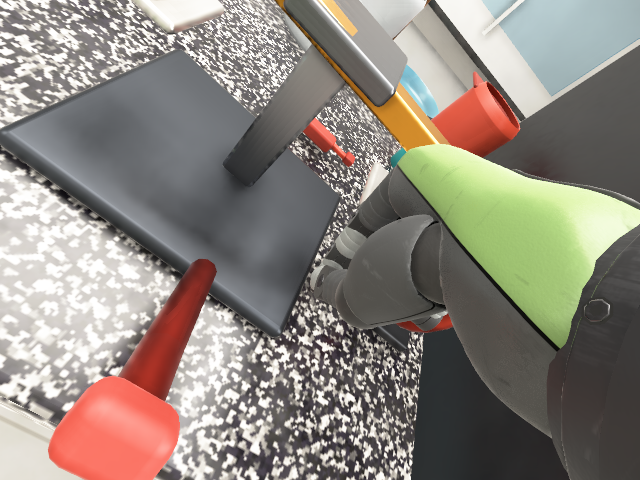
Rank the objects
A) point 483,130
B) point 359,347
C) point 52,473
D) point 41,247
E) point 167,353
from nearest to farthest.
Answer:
1. point 167,353
2. point 41,247
3. point 359,347
4. point 483,130
5. point 52,473

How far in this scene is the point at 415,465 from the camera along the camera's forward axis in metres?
0.47

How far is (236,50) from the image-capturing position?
51.3cm

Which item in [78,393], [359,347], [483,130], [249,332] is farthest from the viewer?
[483,130]

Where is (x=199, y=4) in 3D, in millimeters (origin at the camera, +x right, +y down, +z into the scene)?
(-96, -187, 273)

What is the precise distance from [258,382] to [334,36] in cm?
28.7

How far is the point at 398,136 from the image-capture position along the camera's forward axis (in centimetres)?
27.6

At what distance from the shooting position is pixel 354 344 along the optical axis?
405mm

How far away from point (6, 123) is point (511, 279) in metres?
0.37

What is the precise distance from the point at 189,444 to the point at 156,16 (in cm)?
30.9

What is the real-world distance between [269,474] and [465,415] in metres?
0.31

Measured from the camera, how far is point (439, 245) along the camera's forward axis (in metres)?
0.09

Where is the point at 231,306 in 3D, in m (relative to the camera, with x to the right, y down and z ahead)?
(-0.081, 0.061, 0.314)

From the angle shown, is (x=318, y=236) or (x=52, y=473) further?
(x=52, y=473)

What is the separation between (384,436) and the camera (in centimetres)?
37.3

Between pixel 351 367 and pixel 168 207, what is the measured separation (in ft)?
0.84

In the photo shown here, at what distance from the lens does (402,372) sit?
43.6cm

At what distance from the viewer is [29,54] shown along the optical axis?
0.31m

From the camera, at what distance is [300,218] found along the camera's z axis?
1.357 ft

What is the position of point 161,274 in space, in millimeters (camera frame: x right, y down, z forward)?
(-137, 30, 297)

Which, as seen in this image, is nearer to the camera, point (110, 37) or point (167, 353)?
point (167, 353)

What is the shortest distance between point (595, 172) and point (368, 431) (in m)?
0.56
